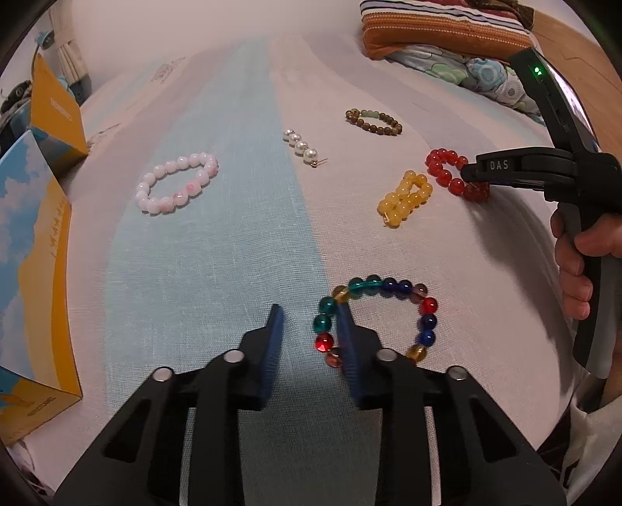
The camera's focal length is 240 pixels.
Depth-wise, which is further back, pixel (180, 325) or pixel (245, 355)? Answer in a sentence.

Comparing how far pixel (180, 325) and pixel (245, 355) are from the camera, the farther is pixel (180, 325).

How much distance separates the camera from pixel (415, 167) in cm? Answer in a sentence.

From the viewpoint of this photo, pixel (415, 167) is 18.4 centimetres away.

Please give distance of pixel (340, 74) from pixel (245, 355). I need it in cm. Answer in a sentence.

Pixel (340, 74) and pixel (245, 355) are 53.9 centimetres apart.

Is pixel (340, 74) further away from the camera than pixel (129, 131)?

yes

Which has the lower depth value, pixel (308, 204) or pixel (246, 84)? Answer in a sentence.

Of pixel (308, 204) and pixel (246, 84), the one in front from the camera's view is pixel (308, 204).

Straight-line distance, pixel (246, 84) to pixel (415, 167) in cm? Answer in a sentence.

The vector from pixel (246, 84) to pixel (415, 167) has a length of 35.7 centimetres.

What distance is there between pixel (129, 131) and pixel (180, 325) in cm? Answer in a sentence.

A straight line from pixel (129, 131) to pixel (180, 325) would be 36.9 centimetres long.

